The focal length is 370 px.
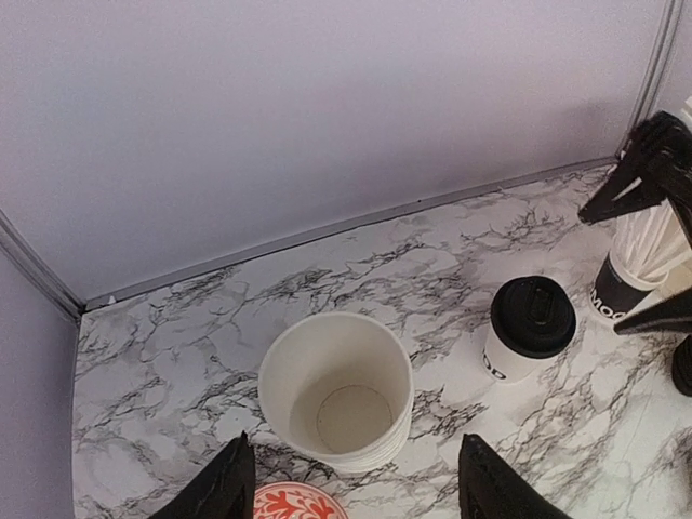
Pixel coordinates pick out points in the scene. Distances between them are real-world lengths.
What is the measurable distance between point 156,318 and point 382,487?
1.289 feet

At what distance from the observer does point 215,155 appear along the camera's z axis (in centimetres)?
43.9

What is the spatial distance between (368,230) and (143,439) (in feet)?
1.44

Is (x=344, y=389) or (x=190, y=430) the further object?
(x=190, y=430)

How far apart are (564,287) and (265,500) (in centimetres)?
46.5

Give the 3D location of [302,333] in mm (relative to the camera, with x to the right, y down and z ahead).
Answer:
(-32, 42, 226)

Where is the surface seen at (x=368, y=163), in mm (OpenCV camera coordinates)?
(23, -152, 523)

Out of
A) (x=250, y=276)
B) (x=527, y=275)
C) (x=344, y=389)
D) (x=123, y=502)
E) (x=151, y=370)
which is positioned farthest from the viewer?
(x=250, y=276)

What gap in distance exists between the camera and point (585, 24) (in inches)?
16.26

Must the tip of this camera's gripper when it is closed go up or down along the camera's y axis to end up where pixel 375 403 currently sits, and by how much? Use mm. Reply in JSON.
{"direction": "down", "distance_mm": 63}

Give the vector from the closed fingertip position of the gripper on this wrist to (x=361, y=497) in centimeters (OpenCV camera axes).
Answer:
(0.8, 18.7, 23.5)

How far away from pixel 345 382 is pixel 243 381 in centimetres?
18.9

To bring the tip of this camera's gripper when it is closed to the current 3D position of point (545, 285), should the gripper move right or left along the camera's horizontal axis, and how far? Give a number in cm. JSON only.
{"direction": "right", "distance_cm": 18.9}

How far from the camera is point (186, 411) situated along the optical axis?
400 mm

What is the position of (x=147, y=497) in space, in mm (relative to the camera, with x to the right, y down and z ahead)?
(-245, 276, 329)

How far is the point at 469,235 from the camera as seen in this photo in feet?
1.76

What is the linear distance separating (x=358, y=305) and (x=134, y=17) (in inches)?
17.53

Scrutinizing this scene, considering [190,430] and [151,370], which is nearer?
[190,430]

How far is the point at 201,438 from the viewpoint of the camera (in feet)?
1.24

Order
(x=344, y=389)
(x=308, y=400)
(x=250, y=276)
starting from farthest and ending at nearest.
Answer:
(x=250, y=276) > (x=344, y=389) > (x=308, y=400)

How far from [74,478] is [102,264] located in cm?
33.4

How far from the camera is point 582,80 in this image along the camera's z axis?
0.50 metres

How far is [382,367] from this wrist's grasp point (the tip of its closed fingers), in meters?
0.16

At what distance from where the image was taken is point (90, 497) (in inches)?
12.66

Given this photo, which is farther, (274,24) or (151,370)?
(151,370)

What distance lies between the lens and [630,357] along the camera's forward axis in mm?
382

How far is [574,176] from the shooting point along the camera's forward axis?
0.61 m
